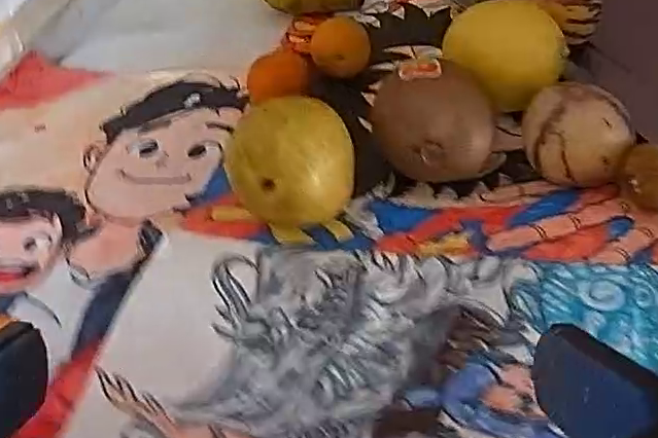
Is the kiwi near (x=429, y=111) too wide to be grasped by fingers that can open only to 100 mm? (yes/no) No
Which way does the kiwi need to move, left or right, to be horizontally centred in the photo? Left
